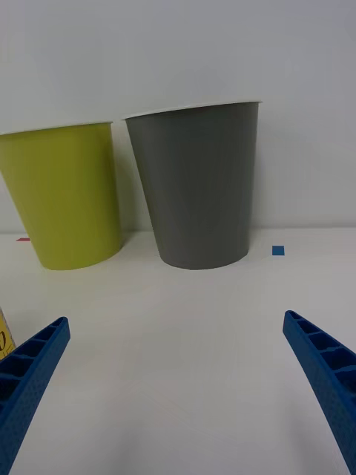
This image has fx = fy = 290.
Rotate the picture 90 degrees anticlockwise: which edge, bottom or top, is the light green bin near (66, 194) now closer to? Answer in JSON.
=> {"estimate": "bottom"}
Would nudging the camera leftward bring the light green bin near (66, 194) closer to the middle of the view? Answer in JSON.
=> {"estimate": "yes"}
